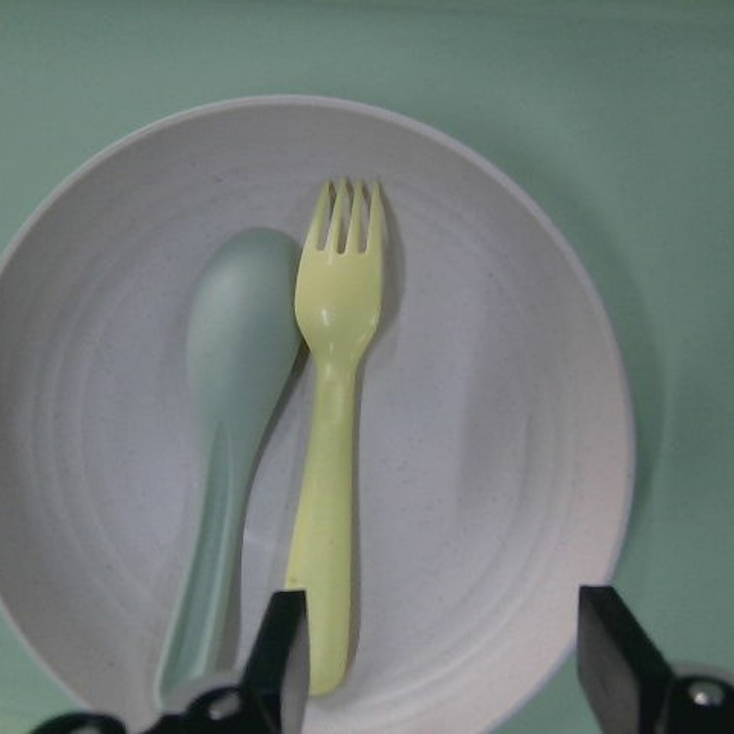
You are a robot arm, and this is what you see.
Is the gripper lined up with the spoon at [243, 337] to within 4 cm? (Y/N) Answer: N
How long is a straight line from the fingertips to the plate at [496, 435]? Answer: 7.1 cm
What tool-frame translation puts the tip on the fork at [340, 271]? Answer: left by 2.7 cm, up by 8.1 cm and forward by 5.7 cm
How far away from the viewer does the spoon at [243, 337] sit? Answer: 21.1 cm
